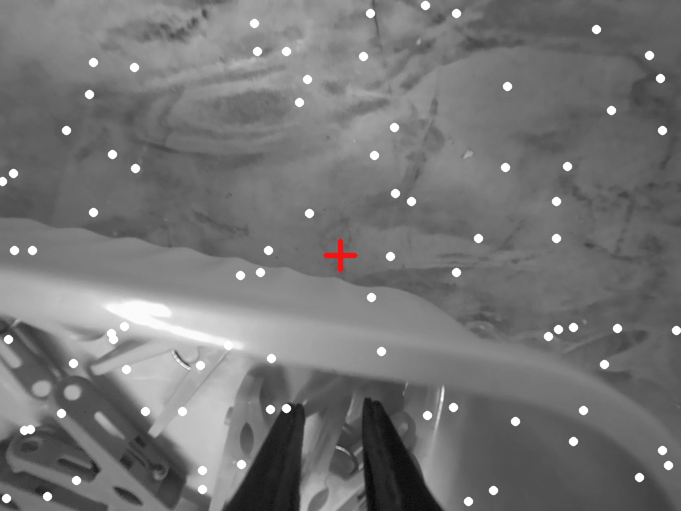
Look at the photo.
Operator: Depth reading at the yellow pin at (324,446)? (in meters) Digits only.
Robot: 0.100
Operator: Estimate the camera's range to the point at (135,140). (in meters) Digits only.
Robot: 0.090
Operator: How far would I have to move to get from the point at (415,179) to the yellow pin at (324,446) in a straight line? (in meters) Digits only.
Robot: 0.091
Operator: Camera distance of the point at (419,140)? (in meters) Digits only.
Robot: 0.096
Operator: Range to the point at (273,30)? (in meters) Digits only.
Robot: 0.087
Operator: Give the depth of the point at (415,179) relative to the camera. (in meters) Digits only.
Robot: 0.098
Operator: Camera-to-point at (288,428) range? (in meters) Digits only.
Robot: 0.081
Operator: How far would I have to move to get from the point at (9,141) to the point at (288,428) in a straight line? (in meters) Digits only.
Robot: 0.120
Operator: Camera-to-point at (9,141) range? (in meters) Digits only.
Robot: 0.088
